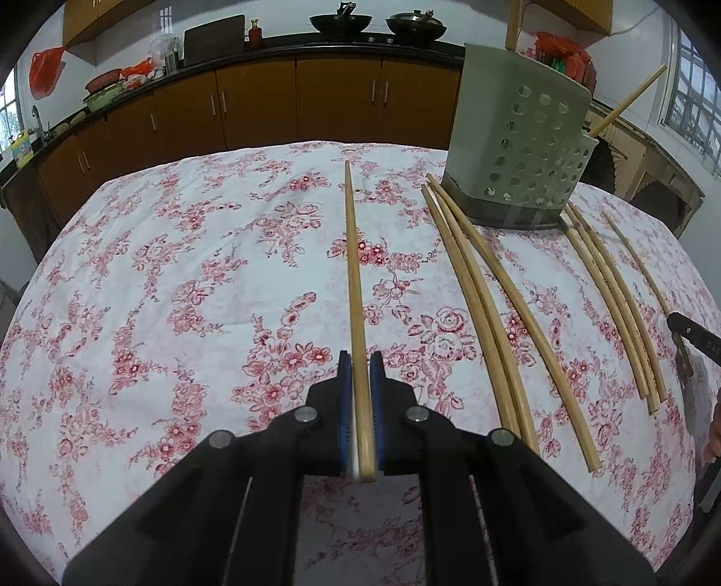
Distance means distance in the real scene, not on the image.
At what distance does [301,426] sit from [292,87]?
135.1 centimetres

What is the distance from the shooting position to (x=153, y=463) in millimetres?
86

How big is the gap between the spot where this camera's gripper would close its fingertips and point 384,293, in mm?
48

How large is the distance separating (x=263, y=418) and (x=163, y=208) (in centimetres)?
22.8

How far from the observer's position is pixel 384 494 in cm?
9.3

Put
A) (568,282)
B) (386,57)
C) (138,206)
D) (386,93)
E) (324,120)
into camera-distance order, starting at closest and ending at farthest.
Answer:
(568,282)
(138,206)
(386,57)
(386,93)
(324,120)

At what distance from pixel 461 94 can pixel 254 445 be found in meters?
0.25

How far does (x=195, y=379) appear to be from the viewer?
0.387 ft

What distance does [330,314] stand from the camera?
0.15 m

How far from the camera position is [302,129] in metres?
1.14

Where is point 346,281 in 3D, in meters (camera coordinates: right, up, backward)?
(-0.008, 0.008, -0.164)

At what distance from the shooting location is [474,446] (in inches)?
2.53

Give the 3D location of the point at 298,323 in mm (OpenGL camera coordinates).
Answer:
(-32, -16, -144)

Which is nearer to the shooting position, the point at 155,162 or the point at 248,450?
the point at 248,450

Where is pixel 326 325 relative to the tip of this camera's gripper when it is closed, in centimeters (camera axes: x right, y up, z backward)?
(-1.7, 1.9, -1.4)

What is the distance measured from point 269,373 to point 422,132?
1408 millimetres

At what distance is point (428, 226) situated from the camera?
204mm

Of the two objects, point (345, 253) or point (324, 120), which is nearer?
point (345, 253)

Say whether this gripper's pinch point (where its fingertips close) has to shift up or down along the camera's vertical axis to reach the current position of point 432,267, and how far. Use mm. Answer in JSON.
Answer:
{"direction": "up", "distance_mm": 52}

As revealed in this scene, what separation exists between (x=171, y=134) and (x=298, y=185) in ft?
4.62

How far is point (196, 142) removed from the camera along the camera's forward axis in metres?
1.08

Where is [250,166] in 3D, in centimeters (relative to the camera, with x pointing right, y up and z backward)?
(-11.8, 13.8, -25.9)

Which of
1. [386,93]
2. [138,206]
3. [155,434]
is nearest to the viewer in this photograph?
[155,434]

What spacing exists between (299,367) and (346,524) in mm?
77

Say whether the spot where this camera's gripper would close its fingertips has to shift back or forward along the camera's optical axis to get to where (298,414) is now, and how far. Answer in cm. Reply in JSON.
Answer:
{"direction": "back", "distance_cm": 5.6}

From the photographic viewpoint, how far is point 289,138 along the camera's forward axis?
117.5 centimetres
